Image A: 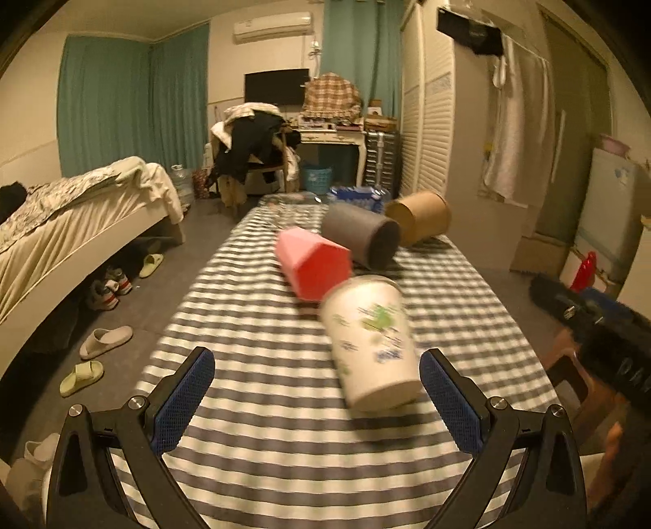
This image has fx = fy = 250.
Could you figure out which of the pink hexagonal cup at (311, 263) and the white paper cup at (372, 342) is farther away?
the pink hexagonal cup
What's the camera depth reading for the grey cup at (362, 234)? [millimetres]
roughly 289mm
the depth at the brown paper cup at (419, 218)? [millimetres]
roughly 342mm
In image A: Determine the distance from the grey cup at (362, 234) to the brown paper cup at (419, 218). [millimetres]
roughly 118mm
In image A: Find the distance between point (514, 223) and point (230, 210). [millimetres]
roughly 2234mm
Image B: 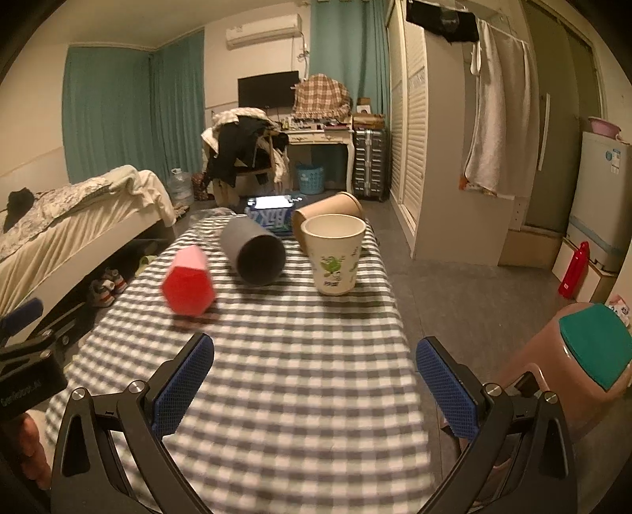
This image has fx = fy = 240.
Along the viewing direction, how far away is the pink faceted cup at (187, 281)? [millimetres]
roughly 240mm
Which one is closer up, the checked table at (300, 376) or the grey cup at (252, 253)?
the checked table
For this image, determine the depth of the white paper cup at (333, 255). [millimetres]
roughly 255mm
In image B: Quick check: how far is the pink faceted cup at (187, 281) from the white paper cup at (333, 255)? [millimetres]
roughly 162mm
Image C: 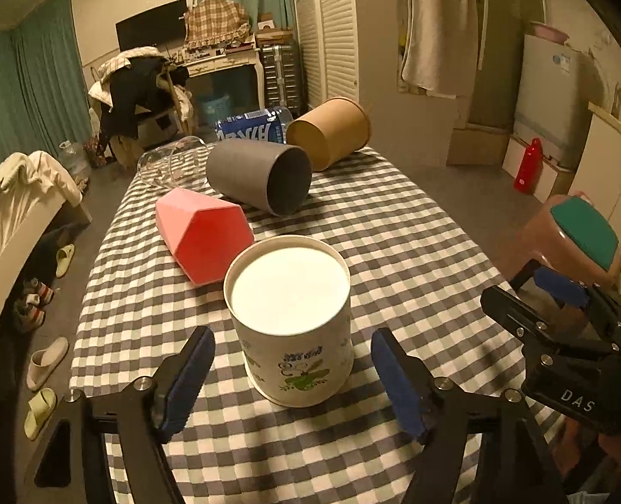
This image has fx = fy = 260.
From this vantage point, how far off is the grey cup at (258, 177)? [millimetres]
roughly 222mm
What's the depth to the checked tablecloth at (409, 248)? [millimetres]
roughly 226mm
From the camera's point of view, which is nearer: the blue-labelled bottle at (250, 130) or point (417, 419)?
point (417, 419)
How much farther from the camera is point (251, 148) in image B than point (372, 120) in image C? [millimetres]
278mm
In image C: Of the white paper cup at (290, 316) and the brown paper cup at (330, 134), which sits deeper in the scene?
the brown paper cup
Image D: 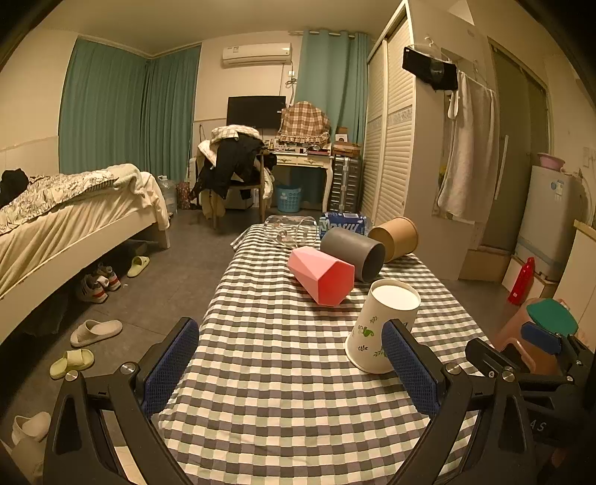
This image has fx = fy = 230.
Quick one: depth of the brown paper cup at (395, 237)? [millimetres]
roughly 402mm
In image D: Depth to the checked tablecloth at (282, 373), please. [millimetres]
roughly 202mm
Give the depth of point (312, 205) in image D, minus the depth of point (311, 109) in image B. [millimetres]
585mm
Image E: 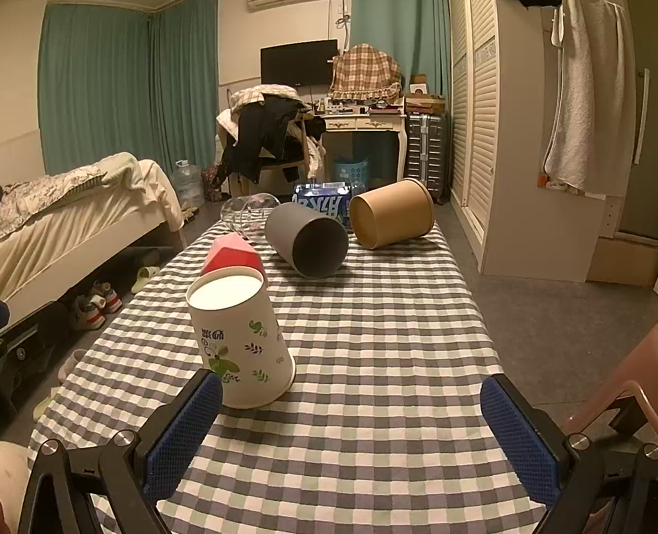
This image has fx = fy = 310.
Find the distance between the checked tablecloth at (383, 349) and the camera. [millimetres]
roughly 240mm
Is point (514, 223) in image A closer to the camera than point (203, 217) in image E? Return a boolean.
true
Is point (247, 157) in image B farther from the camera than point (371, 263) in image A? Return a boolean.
true
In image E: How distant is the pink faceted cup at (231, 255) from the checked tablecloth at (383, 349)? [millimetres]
roughly 160mm
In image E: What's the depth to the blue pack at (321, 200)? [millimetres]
roughly 451mm
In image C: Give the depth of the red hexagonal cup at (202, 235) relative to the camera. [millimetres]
roughly 175mm
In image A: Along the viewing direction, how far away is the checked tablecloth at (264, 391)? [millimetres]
roughly 176mm
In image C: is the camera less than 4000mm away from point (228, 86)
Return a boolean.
true
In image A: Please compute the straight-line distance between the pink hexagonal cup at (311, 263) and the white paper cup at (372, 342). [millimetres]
roughly 116mm
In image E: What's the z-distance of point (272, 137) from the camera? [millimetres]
roughly 1576mm
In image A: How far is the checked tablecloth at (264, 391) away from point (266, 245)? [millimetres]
roughly 242mm
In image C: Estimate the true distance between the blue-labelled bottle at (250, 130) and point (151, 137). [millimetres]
roughly 2141mm
